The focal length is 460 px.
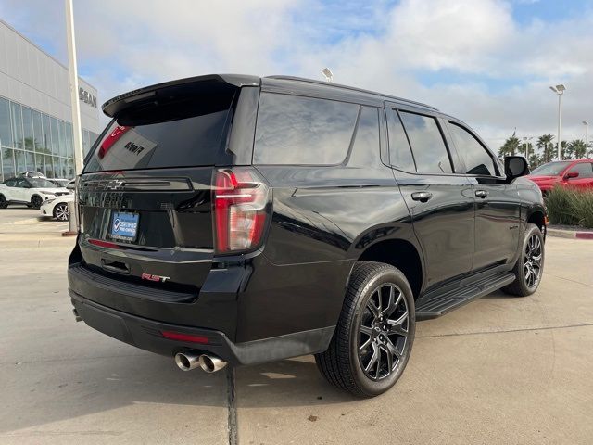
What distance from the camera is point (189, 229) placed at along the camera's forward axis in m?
2.38

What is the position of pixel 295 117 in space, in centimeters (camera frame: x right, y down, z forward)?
(-1, -61, 268)

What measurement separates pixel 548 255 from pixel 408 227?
246 inches

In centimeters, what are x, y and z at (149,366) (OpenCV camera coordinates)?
(-112, 109, 351)

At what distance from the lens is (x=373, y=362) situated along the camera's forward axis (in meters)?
2.90

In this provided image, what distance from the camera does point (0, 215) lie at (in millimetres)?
17016

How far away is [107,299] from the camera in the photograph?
8.75ft

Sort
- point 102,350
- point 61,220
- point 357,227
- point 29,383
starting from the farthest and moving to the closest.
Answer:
point 61,220 → point 102,350 → point 29,383 → point 357,227

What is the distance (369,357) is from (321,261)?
0.82m

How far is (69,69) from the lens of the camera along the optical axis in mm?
11594

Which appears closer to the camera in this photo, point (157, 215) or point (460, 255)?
point (157, 215)

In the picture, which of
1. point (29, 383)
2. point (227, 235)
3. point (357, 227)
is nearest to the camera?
point (227, 235)

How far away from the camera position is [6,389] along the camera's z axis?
313 cm

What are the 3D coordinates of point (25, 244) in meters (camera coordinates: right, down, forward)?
(-5.74, 0.46, 9.80)

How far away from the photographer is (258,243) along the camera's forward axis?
2295 mm

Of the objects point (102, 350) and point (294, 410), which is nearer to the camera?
point (294, 410)

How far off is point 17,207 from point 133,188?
2415cm

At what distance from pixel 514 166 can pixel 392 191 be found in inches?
90.7

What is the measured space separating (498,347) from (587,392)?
0.80 meters

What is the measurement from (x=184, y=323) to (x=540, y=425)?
2.07 m

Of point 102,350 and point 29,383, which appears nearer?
point 29,383

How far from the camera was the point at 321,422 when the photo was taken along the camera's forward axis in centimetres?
268

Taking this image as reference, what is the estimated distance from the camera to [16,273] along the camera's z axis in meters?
6.83
